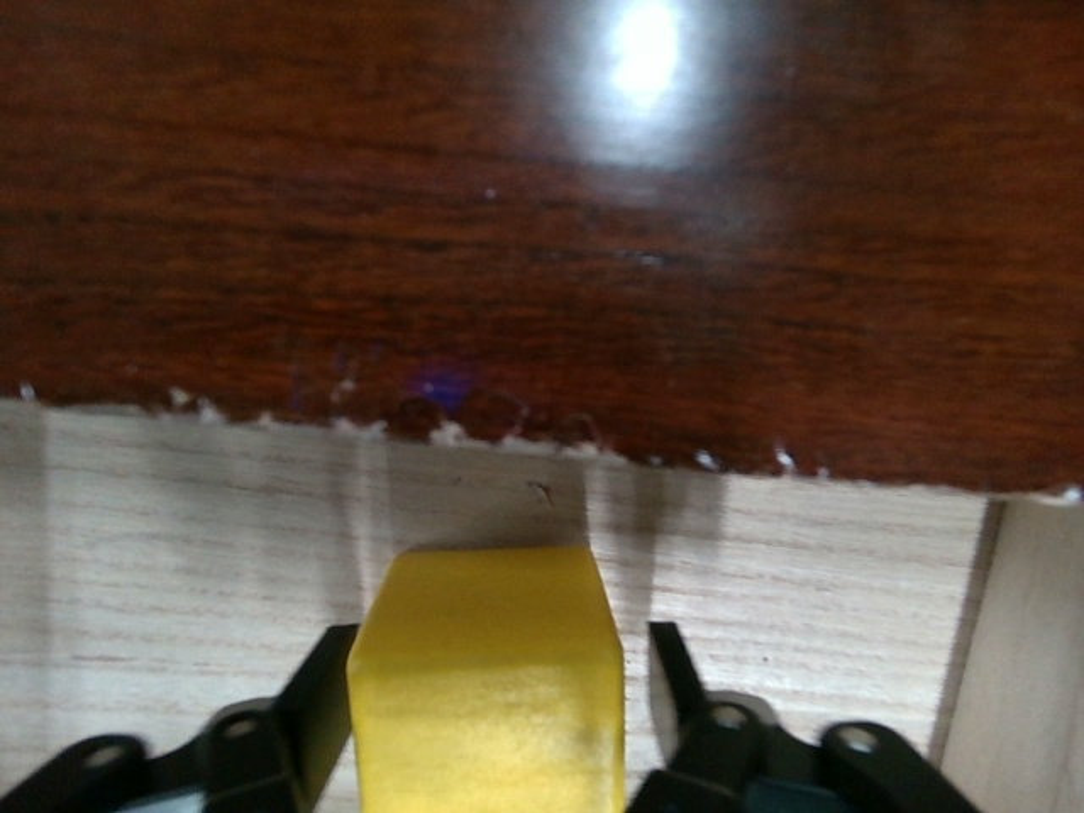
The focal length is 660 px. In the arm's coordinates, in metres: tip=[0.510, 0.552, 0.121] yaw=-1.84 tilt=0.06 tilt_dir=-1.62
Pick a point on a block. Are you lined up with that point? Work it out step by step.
Block: at (488, 669)
Spot straight below the gripper: (503, 647)
Offset right in the image ≈ -0.003 m
Offset up in the image ≈ 0.021 m (measured in the arm's xy plane; from this camera angle, the point appears below the landing spot)
Image right, in the arm's axes = (cos(yaw), sin(yaw)) = (cos(-1.84), sin(-1.84)) = (-0.266, -0.964)
Image up, in the arm's axes = (-sin(yaw), cos(yaw)) = (0.964, -0.266)
Move = offset right × image right + offset up × image up = -0.003 × (-0.266, -0.964) + 0.021 × (0.964, -0.266) = (0.021, -0.003) m
Target = tip + move = (0.510, 0.552) + (0.021, -0.003) = (0.531, 0.549) m
Length of the move = √(0.021² + (-0.003)²) = 0.021 m
Lined up (within 0.02 m)? 0.021 ≥ 0.02, so no
